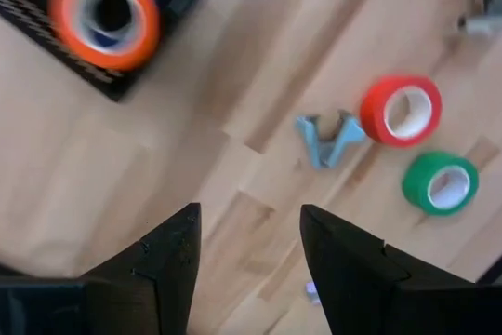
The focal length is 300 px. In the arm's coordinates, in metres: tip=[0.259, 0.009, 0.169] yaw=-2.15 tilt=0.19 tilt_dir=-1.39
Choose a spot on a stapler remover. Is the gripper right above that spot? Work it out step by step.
Stapler remover: pixel (331, 143)
Going straight down, the gripper lands at: (210, 150)
Error right in the image ~ 0.108 m
Error up in the image ~ 0.006 m
Image right, in the arm's axes = (cos(yaw), sin(yaw)) = (cos(-2.15), sin(-2.15)) = (-0.547, -0.837)
Image up, in the arm's axes = (-sin(yaw), cos(yaw)) = (0.837, -0.547)
Move = error right * image right + error up * image up = 0.108 * (-0.547, -0.837) + 0.006 * (0.837, -0.547) = (-0.054, -0.094) m
Goal = tip + move = (0.259, 0.009) + (-0.054, -0.094) = (0.205, -0.085) m
Distance to move = sqrt((-0.054)**2 + (-0.094)**2) = 0.108 m
Lined up (within 0.02 m)? 0.108 >= 0.02, so no
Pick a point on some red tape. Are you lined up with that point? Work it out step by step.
Red tape: pixel (401, 110)
Going straight down, the gripper lands at: (210, 150)
Error right in the image ~ 0.181 m
Error up in the image ~ 0.036 m
Image right, in the arm's axes = (cos(yaw), sin(yaw)) = (cos(-2.15), sin(-2.15)) = (-0.547, -0.837)
Image up, in the arm's axes = (-sin(yaw), cos(yaw)) = (0.837, -0.547)
Move = error right * image right + error up * image up = 0.181 * (-0.547, -0.837) + 0.036 * (0.837, -0.547) = (-0.069, -0.171) m
Goal = tip + move = (0.259, 0.009) + (-0.069, -0.171) = (0.190, -0.162) m
Distance to move = sqrt((-0.069)**2 + (-0.171)**2) = 0.184 m
Lined up (within 0.02 m)? 0.184 >= 0.02, so no
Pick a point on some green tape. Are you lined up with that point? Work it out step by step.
Green tape: pixel (441, 182)
Going straight down, the gripper lands at: (210, 150)
Error right in the image ~ 0.227 m
Error up in the image ~ -0.035 m
Image right, in the arm's axes = (cos(yaw), sin(yaw)) = (cos(-2.15), sin(-2.15)) = (-0.547, -0.837)
Image up, in the arm's axes = (-sin(yaw), cos(yaw)) = (0.837, -0.547)
Move = error right * image right + error up * image up = 0.227 * (-0.547, -0.837) + (-0.035) * (0.837, -0.547) = (-0.153, -0.171) m
Goal = tip + move = (0.259, 0.009) + (-0.153, -0.171) = (0.106, -0.162) m
Distance to move = sqrt((-0.153)**2 + (-0.171)**2) = 0.229 m
Lined up (within 0.02 m)? 0.229 >= 0.02, so no
